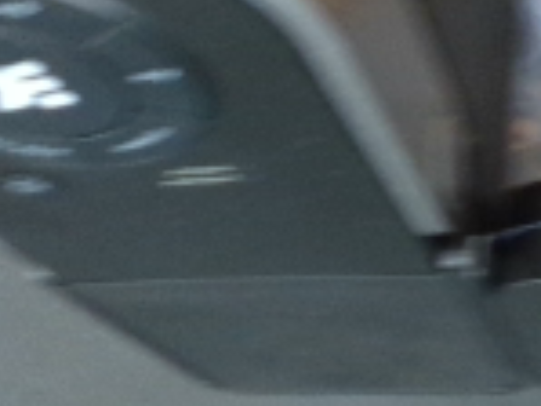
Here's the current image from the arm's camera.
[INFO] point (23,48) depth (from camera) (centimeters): 19.0
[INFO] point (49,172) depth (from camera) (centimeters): 23.9
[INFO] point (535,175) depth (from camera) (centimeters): 29.2
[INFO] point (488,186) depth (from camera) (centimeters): 28.8
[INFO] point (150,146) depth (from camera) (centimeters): 22.1
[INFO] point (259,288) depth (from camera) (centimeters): 29.9
